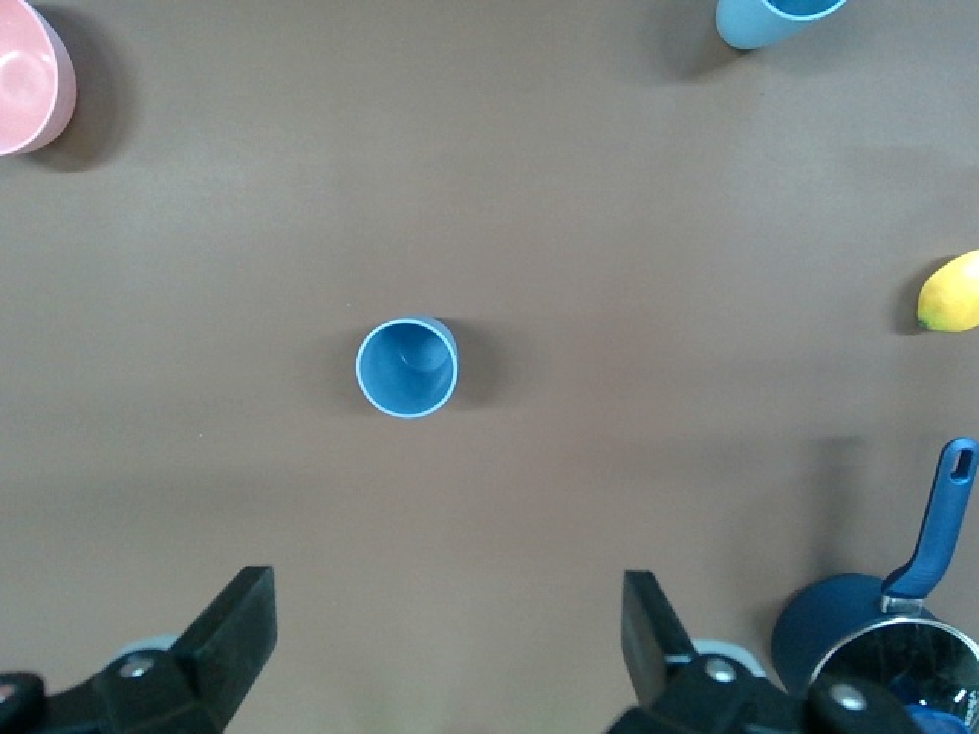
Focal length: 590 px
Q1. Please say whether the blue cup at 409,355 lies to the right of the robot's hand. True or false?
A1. False

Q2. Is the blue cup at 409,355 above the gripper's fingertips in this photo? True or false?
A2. True.

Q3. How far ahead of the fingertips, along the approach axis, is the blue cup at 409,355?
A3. Something like 16 inches.

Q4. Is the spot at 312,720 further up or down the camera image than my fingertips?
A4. The spot at 312,720 is further down in the camera image.

